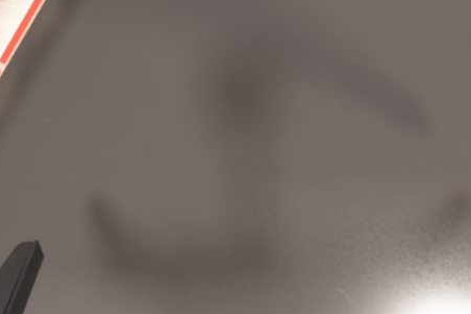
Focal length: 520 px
Operator: Tell the distance of the fingers tips to point (139, 217). Give it in inches. Digits only.
Robot: 1.5
Operator: In the photo, does point (456, 51) appear to the left of the hand?
Robot: No
Operator: If the gripper moves 2in in the direction it points, is it still short of point (456, 51), or not?
Robot: No
